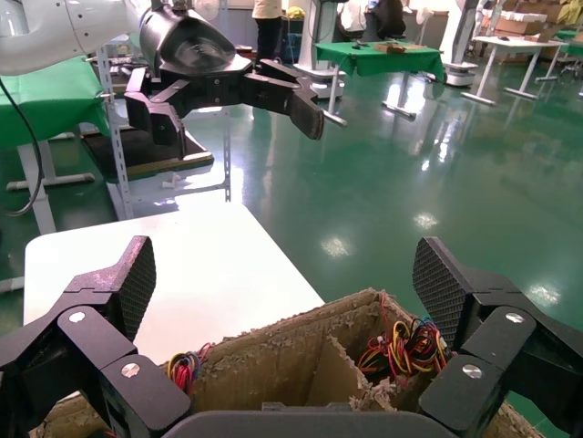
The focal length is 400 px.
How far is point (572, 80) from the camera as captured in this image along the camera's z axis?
6.043 meters

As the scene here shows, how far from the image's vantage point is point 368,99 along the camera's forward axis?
4664 millimetres

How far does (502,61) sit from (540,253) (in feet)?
17.820

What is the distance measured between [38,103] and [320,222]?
1.634 m

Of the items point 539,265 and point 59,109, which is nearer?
point 59,109

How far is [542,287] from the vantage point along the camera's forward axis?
2126mm

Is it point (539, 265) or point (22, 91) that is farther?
point (539, 265)

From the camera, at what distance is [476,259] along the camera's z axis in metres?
2.276

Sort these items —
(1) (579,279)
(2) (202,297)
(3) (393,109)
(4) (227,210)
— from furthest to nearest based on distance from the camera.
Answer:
(3) (393,109) > (1) (579,279) > (4) (227,210) > (2) (202,297)

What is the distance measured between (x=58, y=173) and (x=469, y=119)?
3.913 metres

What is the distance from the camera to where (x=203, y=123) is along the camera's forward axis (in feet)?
12.018

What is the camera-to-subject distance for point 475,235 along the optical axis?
8.151 ft

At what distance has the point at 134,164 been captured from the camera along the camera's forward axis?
5.946 ft

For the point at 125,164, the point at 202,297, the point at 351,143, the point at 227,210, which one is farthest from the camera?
the point at 351,143

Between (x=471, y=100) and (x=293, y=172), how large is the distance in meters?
3.046

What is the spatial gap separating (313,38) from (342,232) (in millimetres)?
2782

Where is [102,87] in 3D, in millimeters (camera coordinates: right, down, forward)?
(-694, -483, 1401)

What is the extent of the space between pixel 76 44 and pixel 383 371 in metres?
0.551

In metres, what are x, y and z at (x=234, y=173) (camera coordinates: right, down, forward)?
(-0.434, -0.339, 2.970)

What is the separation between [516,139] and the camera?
154.52 inches

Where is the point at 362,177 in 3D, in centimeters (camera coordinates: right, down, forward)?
(51.4, -30.7, 300.8)

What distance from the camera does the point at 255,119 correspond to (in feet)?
13.007
